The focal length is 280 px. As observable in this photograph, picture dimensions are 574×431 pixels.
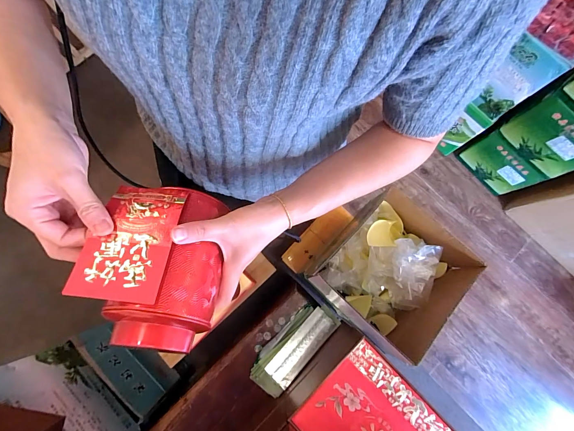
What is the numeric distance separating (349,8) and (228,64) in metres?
0.085

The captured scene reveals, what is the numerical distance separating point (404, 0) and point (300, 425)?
0.741m

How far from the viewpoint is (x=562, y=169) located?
1.091m

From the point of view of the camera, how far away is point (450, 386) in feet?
4.249

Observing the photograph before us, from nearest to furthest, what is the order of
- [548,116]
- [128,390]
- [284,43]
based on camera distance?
[284,43] < [128,390] < [548,116]

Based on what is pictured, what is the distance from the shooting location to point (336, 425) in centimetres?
62.7

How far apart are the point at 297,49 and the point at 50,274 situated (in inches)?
66.36

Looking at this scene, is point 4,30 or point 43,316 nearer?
point 4,30

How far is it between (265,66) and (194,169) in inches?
8.29

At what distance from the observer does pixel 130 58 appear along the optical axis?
0.693 ft

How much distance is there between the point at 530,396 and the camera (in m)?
1.321

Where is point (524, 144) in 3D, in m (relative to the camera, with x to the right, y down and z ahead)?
(0.947, -0.283, 1.128)

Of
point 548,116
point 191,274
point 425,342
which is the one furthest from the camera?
point 548,116

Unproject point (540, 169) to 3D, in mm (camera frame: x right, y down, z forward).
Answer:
(1033, -186, 1154)

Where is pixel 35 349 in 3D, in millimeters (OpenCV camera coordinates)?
(-1130, 600, 1269)

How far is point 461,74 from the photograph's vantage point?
236mm

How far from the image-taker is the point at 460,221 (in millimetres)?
1379

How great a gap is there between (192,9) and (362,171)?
0.218 meters

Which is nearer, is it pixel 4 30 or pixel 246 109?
pixel 246 109

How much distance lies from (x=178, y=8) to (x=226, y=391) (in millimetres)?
940

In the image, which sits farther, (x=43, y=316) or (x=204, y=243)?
(x=43, y=316)

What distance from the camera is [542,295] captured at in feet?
4.487

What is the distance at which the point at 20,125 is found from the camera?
0.774 feet
